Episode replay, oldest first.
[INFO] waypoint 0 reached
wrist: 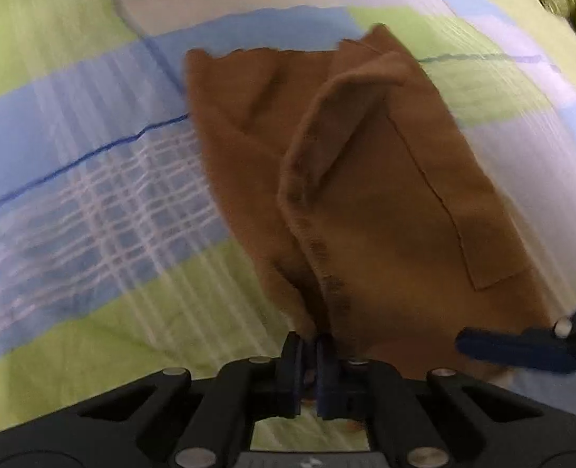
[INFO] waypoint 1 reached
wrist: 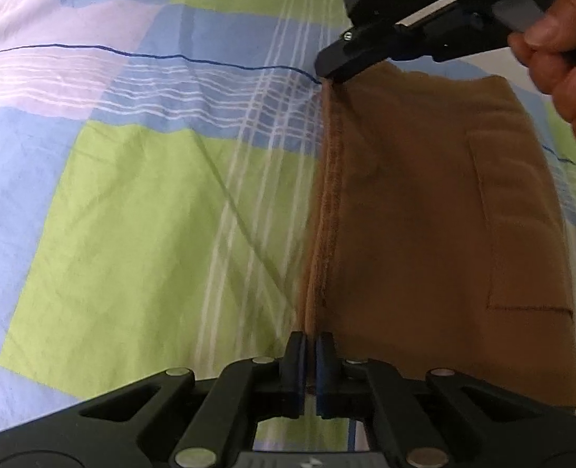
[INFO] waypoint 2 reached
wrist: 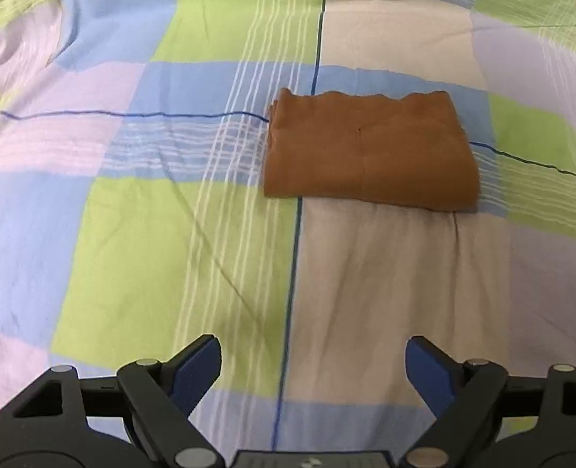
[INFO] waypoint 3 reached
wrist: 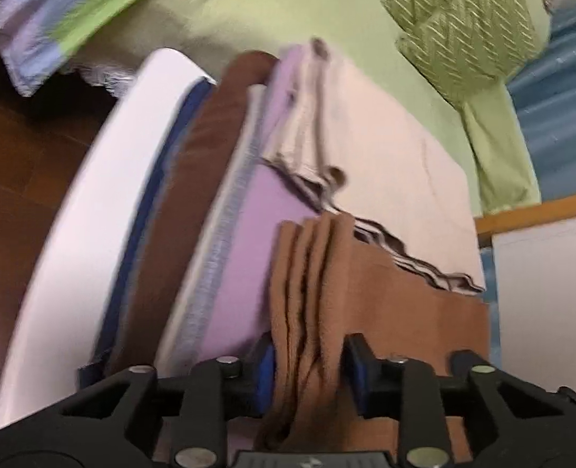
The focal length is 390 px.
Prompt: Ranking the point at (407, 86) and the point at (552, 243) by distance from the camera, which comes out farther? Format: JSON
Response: {"result": "point at (407, 86)"}

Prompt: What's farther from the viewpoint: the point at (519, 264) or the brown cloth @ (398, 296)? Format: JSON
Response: {"result": "point at (519, 264)"}

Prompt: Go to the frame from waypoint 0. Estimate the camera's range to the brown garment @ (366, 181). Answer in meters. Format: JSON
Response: {"result_m": 0.181}

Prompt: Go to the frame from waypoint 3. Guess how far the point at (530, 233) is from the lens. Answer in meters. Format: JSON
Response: {"result_m": 0.414}

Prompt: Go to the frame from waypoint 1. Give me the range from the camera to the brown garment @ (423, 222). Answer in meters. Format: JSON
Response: {"result_m": 0.204}

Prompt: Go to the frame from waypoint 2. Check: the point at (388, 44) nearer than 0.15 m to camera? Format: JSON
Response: {"result": false}

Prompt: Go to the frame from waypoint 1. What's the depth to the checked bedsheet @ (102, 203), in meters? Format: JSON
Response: {"result_m": 0.213}

